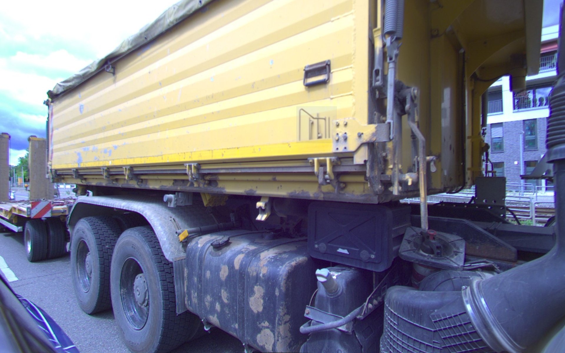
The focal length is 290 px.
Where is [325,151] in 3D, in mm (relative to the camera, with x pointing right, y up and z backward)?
(193, 95, -1192)

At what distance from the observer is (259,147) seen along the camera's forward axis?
1.80 metres

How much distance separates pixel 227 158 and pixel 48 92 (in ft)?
12.2

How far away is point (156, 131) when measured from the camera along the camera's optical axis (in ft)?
5.80

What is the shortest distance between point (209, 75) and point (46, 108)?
402 centimetres

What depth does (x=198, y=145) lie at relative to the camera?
6.33ft

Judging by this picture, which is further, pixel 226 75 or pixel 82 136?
pixel 82 136

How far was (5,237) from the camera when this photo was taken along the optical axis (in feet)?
27.5

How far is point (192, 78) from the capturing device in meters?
1.56

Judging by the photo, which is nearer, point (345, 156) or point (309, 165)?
point (345, 156)

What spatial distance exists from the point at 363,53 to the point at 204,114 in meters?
1.10

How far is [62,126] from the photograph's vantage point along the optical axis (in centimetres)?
355

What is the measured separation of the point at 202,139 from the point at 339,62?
1088mm

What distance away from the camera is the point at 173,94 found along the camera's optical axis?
1.63m

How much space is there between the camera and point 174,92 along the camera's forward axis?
5.34 feet

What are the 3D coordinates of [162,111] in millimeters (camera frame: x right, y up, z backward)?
(-674, 360, -1711)

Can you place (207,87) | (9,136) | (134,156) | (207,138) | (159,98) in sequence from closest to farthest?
(207,87)
(159,98)
(207,138)
(134,156)
(9,136)

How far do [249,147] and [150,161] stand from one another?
1019 millimetres

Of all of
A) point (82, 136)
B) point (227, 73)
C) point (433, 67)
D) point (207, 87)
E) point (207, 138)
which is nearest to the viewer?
point (433, 67)

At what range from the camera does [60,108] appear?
3684 mm

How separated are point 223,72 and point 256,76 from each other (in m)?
0.16

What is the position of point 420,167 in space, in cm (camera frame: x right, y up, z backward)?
(60, 3, -123)
